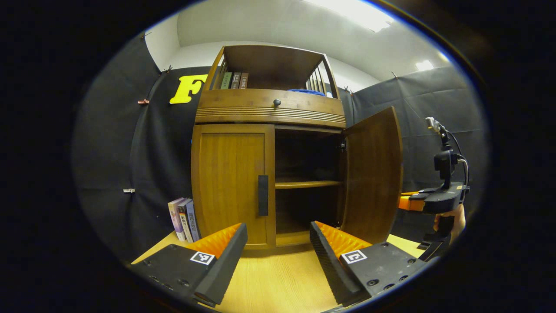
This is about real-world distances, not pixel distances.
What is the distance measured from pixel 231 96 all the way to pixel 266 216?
0.500 meters

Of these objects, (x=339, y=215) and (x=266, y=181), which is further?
(x=339, y=215)

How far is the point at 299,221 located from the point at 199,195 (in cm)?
56.9

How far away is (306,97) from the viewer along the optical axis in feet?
1.561

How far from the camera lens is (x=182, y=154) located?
764mm

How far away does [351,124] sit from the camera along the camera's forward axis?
1177 mm

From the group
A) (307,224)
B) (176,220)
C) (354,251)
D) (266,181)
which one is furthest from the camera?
(307,224)

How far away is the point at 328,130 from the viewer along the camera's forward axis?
0.499 meters

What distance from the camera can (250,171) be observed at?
1.457ft

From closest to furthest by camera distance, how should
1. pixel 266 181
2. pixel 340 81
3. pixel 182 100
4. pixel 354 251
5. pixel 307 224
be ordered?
pixel 354 251 < pixel 266 181 < pixel 307 224 < pixel 182 100 < pixel 340 81

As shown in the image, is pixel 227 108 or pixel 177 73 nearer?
pixel 227 108

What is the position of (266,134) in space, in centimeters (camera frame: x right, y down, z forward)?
(-3.4, -9.1, 45.3)

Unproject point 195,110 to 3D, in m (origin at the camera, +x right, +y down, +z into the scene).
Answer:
(-0.565, -0.379, 0.792)

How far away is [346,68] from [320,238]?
249.2cm

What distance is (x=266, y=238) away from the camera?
450 millimetres

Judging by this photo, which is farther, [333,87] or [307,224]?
[307,224]

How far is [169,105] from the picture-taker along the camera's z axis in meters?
0.717

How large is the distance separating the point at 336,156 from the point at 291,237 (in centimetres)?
47.1

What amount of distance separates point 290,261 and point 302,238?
14.7cm

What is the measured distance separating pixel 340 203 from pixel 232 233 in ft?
1.632

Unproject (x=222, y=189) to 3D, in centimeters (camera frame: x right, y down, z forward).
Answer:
(-17.9, 11.8, 42.5)

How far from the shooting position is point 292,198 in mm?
844

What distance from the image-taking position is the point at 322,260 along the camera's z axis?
0.261ft
